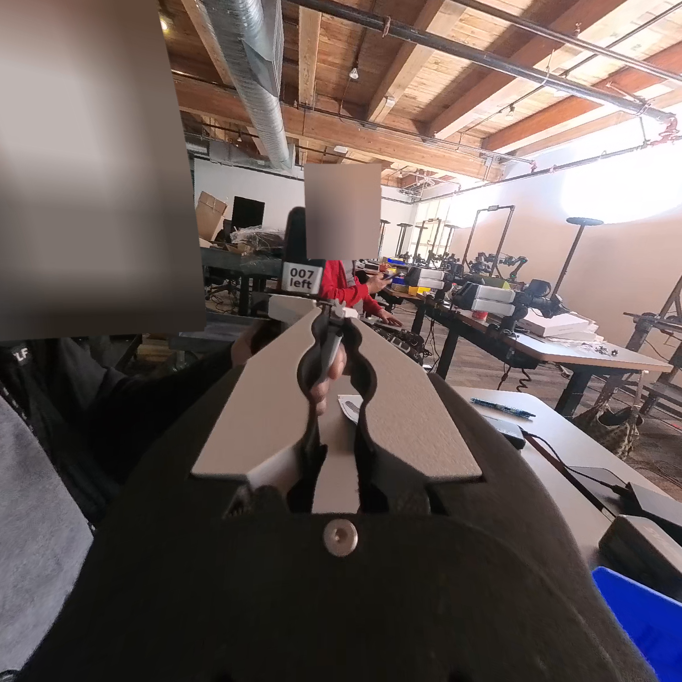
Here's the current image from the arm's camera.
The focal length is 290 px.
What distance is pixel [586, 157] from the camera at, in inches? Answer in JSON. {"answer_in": 163.4}
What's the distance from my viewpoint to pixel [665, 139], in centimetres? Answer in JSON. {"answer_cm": 310.0}
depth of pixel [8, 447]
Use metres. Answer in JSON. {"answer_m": 0.214}
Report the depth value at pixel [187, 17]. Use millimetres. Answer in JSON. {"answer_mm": 3602}
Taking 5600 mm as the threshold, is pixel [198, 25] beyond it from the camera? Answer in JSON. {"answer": false}
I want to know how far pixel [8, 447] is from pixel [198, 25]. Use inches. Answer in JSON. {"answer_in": 191.8}
